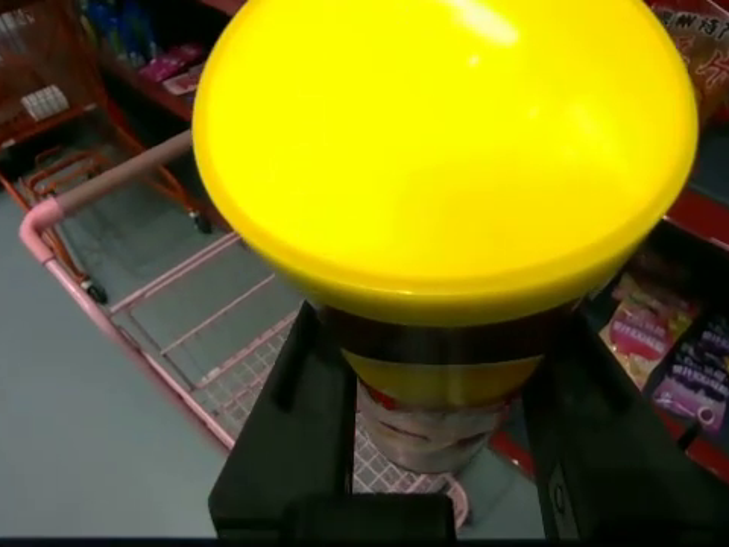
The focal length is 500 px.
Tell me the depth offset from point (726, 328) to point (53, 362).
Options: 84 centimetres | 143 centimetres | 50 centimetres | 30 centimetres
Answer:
84 centimetres
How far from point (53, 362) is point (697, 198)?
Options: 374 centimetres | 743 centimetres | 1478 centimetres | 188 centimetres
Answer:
188 centimetres
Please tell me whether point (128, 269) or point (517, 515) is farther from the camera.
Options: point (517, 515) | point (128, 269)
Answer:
point (128, 269)
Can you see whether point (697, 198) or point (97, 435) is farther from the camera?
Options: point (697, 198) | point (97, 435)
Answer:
point (97, 435)
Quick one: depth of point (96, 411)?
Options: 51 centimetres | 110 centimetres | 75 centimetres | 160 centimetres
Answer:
160 centimetres
